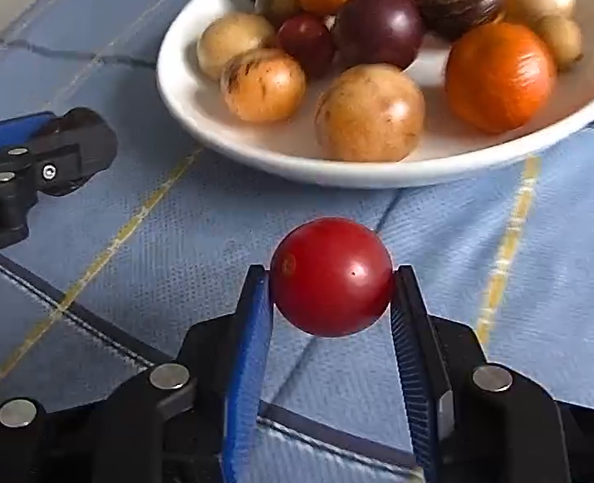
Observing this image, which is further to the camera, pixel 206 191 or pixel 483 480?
pixel 206 191

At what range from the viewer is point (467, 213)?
19.2cm

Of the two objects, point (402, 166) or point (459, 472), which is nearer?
point (459, 472)

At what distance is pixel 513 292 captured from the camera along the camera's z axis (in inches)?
6.59

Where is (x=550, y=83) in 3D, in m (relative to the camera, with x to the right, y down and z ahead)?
(0.100, -0.060, 0.177)

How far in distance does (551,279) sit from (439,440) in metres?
0.12

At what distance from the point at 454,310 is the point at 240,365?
0.343 ft

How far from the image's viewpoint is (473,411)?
0.248 feet

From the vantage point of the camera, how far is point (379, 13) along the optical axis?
0.629ft

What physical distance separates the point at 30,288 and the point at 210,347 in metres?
0.17

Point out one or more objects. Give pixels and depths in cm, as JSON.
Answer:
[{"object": "small red round fruit", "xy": [332, 276], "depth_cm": 11.8}]

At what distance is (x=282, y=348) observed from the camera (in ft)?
0.58

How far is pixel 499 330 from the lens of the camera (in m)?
0.16

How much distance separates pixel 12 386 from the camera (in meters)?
0.19

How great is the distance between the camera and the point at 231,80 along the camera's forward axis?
0.710 feet

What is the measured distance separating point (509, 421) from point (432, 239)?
0.13 meters

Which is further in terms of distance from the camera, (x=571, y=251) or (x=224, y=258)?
(x=224, y=258)

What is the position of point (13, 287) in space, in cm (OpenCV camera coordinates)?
(-14.1, 2.8, 22.8)
